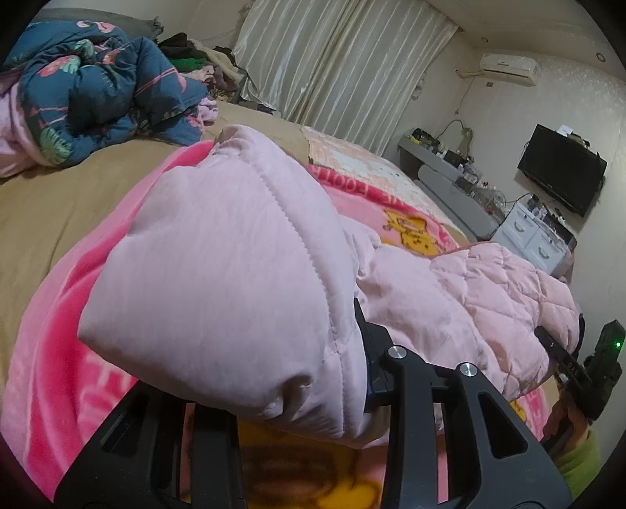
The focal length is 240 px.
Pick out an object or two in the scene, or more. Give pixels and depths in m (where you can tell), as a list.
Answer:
- pale pink quilted jacket (219, 274): 0.055 m
- pink blanket (59, 352)

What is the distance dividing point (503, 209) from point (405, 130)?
1.747 meters

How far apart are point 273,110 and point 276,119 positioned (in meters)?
1.041

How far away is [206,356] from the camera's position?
4.7 cm

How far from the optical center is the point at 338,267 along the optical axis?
3.05 inches

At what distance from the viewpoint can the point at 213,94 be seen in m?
1.619

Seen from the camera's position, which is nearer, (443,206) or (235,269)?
(235,269)

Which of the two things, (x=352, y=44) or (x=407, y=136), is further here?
(x=407, y=136)

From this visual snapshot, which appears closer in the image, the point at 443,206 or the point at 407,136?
the point at 443,206

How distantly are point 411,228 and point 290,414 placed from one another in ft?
2.364

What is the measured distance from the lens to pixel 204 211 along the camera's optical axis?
0.062 meters

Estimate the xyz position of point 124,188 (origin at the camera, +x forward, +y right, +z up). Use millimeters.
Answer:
(364, -378, 123)

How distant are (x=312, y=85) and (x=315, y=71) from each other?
175 mm

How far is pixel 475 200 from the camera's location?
183.5cm

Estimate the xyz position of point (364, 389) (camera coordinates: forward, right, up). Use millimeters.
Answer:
(65, 16, -44)

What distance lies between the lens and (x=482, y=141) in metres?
1.904

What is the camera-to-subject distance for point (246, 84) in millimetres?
2099

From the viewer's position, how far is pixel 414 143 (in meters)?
2.456
